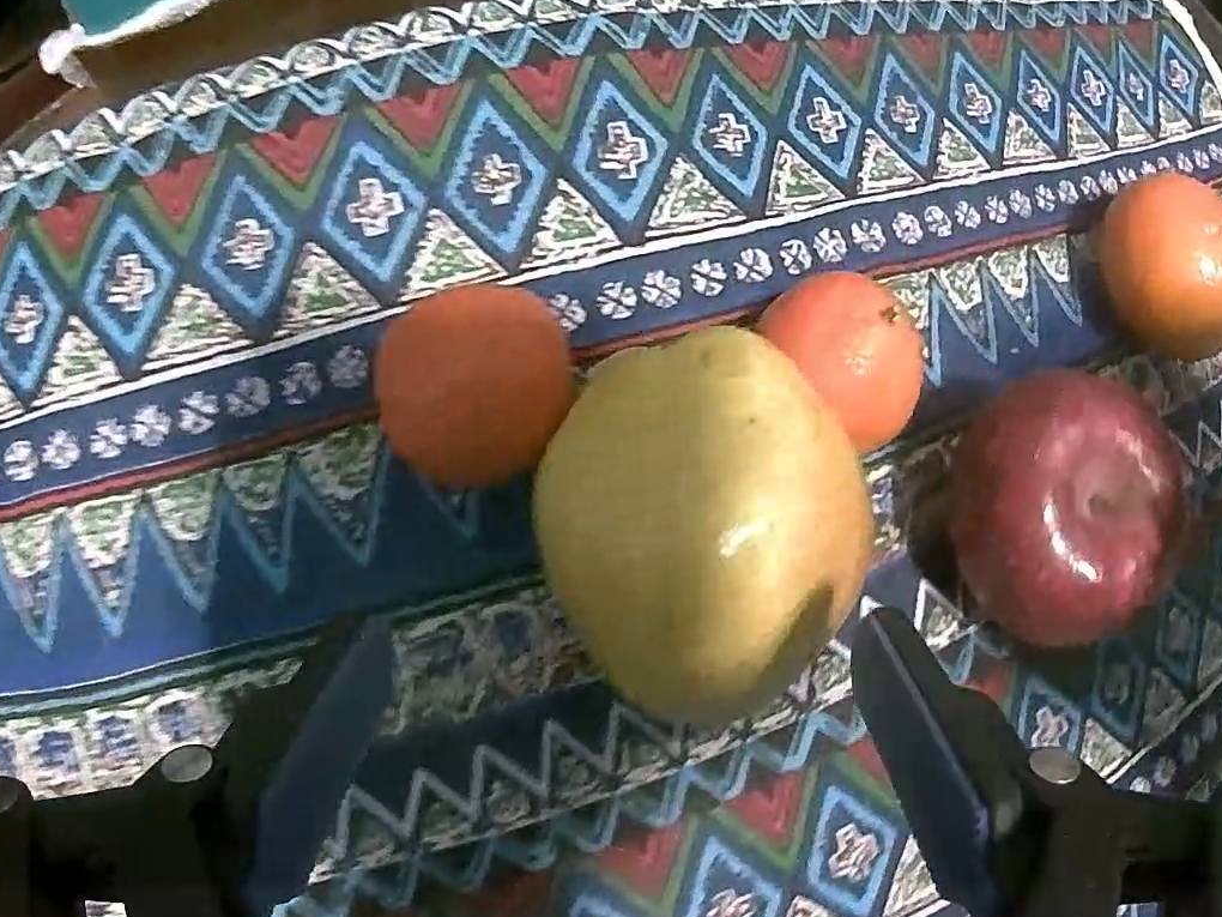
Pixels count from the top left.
If the robot turns its camera a little to the right, does the dark red apple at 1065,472 move toward the middle of the view?
a) yes b) no
=> a
Reading the image from its right edge, does the dark red apple come later than the yellow-green fruit at 706,528?
a) yes b) no
=> b
